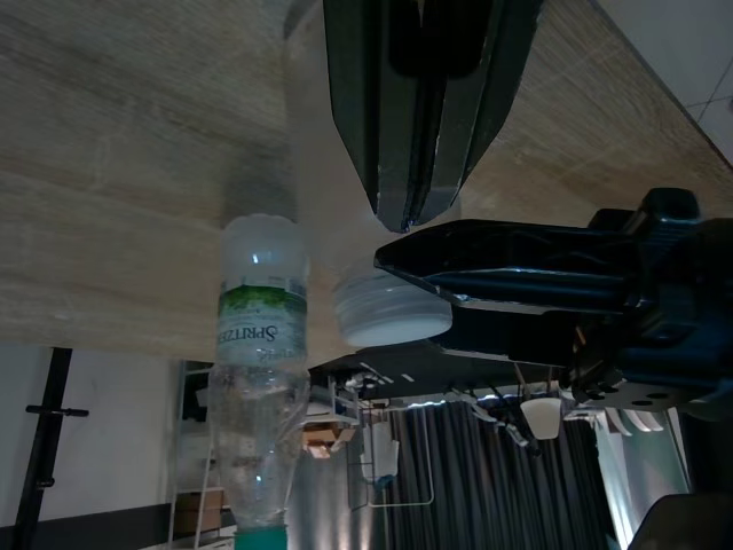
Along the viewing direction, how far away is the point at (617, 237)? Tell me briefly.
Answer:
Roughly 131 millimeters from the viewpoint.
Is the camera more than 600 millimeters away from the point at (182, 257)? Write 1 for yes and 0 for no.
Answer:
0
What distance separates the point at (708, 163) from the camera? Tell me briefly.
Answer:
270 millimeters.
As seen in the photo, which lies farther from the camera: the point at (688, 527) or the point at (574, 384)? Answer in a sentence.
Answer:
It's the point at (574, 384).
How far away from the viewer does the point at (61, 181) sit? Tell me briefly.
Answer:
257 millimeters, roughly.
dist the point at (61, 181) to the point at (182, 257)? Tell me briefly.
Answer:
109 millimeters
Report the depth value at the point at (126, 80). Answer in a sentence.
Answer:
It's roughly 193 millimeters from the lens.
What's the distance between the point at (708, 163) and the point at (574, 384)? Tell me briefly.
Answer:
Somewhere around 203 millimeters.
